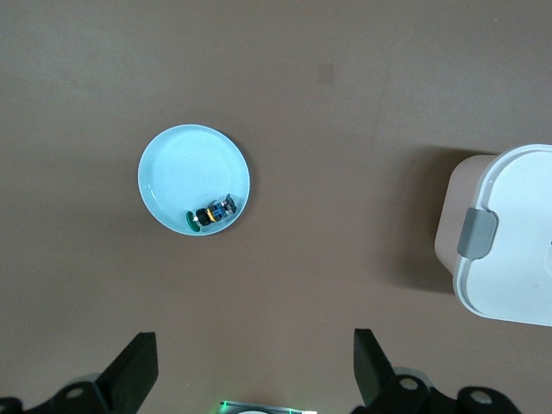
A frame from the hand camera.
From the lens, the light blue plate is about 56.2 cm away.
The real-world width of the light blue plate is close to 18.7 cm.
